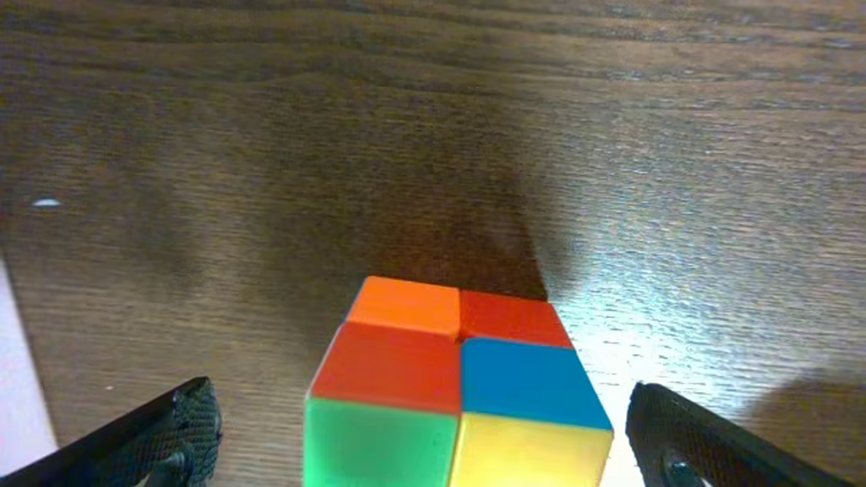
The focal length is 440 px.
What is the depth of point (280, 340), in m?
0.123
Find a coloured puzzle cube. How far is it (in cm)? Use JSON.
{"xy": [452, 399], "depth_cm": 7.2}
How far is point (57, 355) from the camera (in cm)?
12.6
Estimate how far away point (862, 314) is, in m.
0.116
